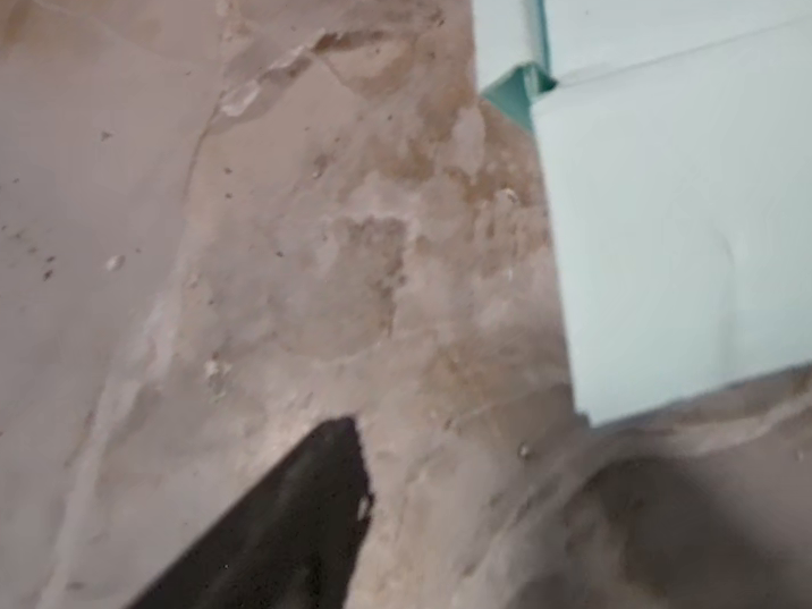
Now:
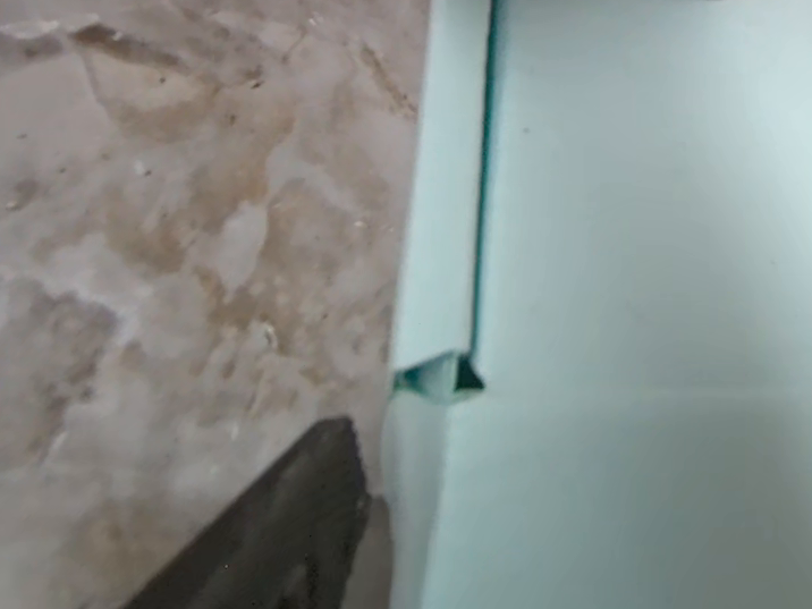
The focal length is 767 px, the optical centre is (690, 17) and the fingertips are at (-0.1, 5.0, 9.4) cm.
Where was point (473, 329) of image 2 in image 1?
[542, 46]
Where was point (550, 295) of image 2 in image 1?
out of view
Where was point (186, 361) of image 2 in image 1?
[459, 235]
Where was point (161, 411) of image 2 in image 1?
[454, 275]
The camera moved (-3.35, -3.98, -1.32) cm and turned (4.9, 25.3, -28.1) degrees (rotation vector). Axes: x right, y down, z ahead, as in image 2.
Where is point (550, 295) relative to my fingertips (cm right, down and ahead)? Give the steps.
Same point in image 1: out of view, so can't triangulate
Depth ≈ 10.4 cm
Right of the camera ≈ -1.9 cm
Down from the camera ≈ 3.5 cm
From the fingertips = (right, down, depth) - fingertips = (-1.9, 3.5, 10.4) - (-0.1, 5.0, 9.4) = (-1.8, -1.5, 1.0) cm
Between the fingers? no
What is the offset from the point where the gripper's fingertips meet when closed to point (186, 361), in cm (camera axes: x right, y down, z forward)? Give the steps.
Same point in image 1: (459, 235)
Lens distortion: small
Without the rotation = (459, 235) rotated by (-4.9, -25.3, 28.1) degrees = (-139, 104)
Shift in x = -139 - 186 = -325 px
Pixels from centre = -139 - 690 = -829 px
Depth = (focal length · move right - pixels from centre · move ahead) / shift = (767 · (-3.35) - (-829) · (-1.32)) / (-325) = (-2569.45 - 1094.28) / (-325) = -3663.73 / (-325) = 11.3 cm
Right of the camera ≈ -7.4 cm
Down from the camera ≈ 4.7 cm
From the fingertips = (right, down, depth) - fingertips = (-7.4, 4.7, 11.3) - (-0.1, 5.0, 9.4) = (-7.3, -0.3, 1.9) cm
Between the fingers? no
